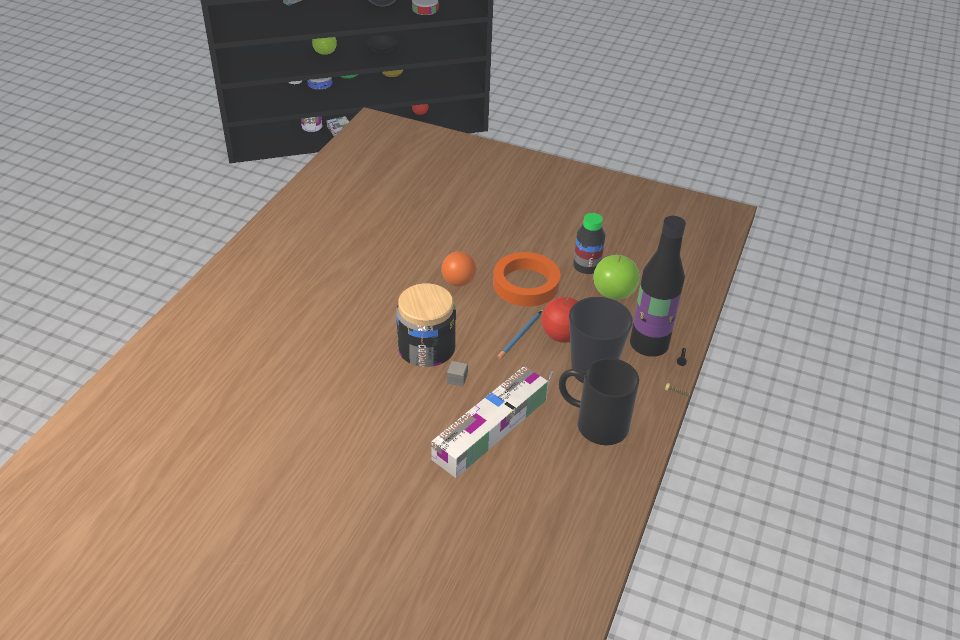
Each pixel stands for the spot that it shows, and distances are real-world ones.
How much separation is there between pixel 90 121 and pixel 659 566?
8.225 ft

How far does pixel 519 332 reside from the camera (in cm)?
146.4

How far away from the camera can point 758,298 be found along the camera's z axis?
9.127ft

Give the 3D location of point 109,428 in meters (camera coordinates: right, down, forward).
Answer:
(-0.509, 0.149, 1.311)

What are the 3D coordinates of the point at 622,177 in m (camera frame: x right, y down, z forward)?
(0.267, -0.267, 1.793)

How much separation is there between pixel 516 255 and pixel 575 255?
0.10 meters

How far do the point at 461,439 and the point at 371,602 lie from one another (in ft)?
0.80

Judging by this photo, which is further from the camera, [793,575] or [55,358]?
[55,358]

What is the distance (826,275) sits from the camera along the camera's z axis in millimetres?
2868

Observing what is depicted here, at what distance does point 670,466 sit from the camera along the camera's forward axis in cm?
231.7

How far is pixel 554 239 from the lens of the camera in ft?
5.41

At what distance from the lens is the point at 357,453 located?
1.29 m

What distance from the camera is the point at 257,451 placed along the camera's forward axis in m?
1.29

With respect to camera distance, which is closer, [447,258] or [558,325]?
[558,325]

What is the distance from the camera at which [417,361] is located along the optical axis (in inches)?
55.16

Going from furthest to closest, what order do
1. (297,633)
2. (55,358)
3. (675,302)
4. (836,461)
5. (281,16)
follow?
1. (281,16)
2. (55,358)
3. (836,461)
4. (675,302)
5. (297,633)

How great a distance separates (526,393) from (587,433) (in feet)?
0.33
